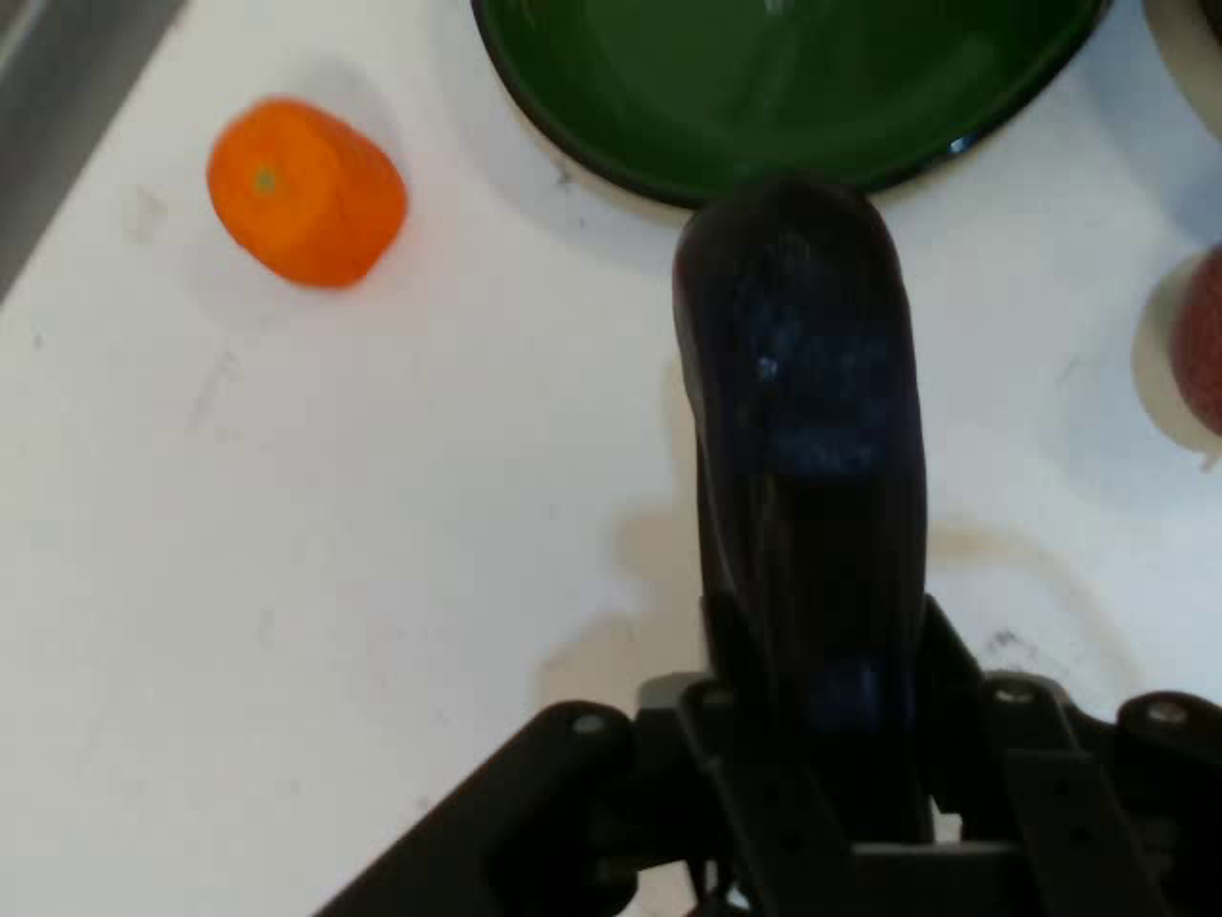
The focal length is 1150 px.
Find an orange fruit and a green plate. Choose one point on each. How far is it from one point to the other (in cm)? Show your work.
Orange fruit: pixel (306, 190), depth ≈ 39.8 cm
Green plate: pixel (764, 98), depth ≈ 40.1 cm
Offset in the image plane ≈ 16.1 cm
Depth offset = 40.1 − 39.8 = 0.3 cm
Distance = √(offset in the image plane² + depth offset²) = √(16.1² + 0.3²) = 16.1 cm
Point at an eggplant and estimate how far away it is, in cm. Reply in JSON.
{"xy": [810, 461], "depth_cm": 15.8}
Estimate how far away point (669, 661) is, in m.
0.395
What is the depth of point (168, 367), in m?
0.465
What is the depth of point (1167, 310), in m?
0.361
